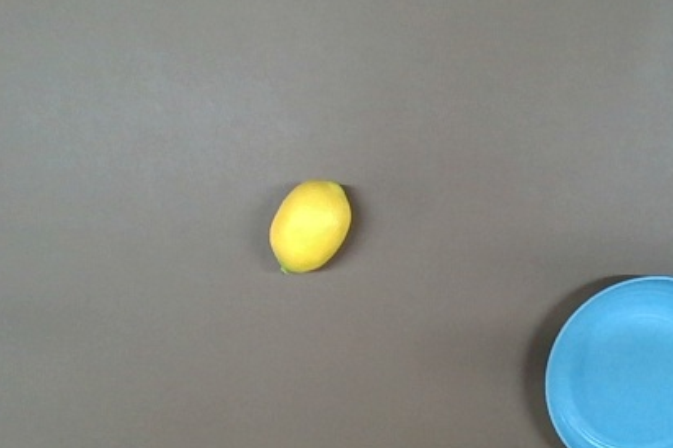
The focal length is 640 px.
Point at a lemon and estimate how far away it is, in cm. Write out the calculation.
Position in the image: (312, 219)
Endpoints: (310, 180), (310, 270)
Span in the image = 270 - 180 = 90 px
Actual span ≈ 7.7 cm
Distance from the camera = focal length · actual span / span in the image = 640 · 7.7 / 90 = 54.8 cm
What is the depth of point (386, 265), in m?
0.590
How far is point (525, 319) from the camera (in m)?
0.591
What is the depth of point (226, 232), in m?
0.588
